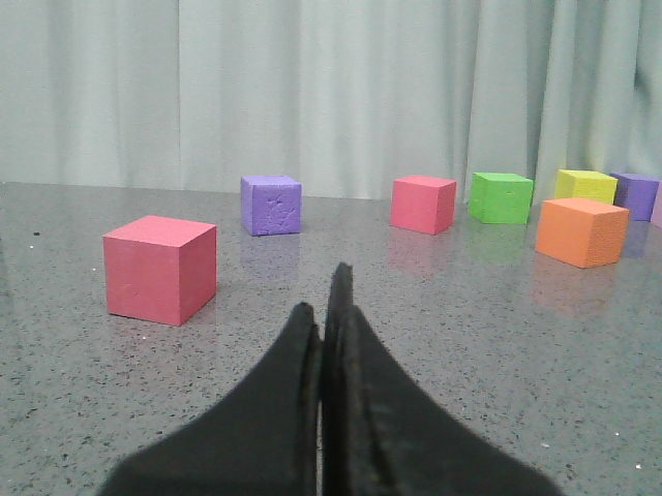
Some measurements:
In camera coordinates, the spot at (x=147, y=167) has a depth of 0.78m.
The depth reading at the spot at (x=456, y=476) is 0.06m.
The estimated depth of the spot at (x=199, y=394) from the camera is 0.29m.
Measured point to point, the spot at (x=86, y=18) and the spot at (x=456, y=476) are 0.82m apart.
